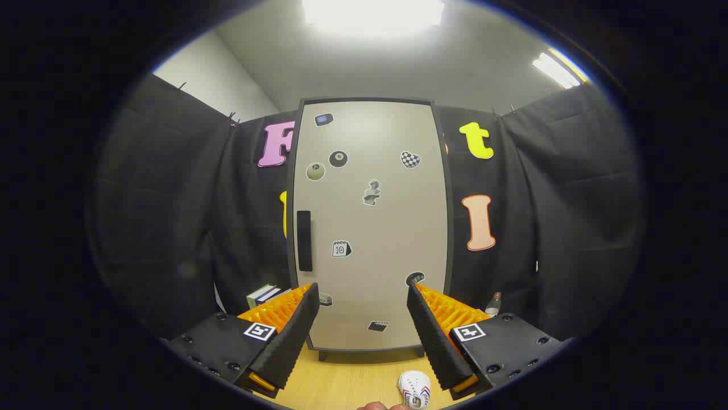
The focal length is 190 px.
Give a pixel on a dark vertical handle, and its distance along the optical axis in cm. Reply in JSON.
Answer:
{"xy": [305, 241], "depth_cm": 39.7}

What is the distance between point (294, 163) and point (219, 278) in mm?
941

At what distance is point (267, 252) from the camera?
0.810 metres

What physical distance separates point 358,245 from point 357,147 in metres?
0.266

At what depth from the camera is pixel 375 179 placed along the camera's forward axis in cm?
42.1

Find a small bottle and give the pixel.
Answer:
(493,304)

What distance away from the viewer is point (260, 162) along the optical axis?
2.848 ft

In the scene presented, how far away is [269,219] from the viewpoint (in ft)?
2.737

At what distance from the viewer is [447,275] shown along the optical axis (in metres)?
0.411

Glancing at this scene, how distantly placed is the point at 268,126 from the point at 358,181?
902 mm

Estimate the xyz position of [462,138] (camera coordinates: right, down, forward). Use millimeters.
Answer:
(527, -481, 880)

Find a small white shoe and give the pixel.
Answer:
(415, 388)

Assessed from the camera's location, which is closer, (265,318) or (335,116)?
(265,318)

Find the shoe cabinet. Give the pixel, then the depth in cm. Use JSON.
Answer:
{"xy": [369, 228], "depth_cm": 41.5}

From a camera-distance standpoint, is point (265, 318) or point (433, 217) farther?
point (433, 217)

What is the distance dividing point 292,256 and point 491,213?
94.4 cm

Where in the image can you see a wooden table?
[352,381]

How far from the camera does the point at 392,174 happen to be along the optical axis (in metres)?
0.423

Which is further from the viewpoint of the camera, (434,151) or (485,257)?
(485,257)

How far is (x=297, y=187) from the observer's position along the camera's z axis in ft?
1.345

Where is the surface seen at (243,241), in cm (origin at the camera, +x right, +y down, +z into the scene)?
(-65.9, 17.5, 80.4)

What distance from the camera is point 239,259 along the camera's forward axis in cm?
78.5
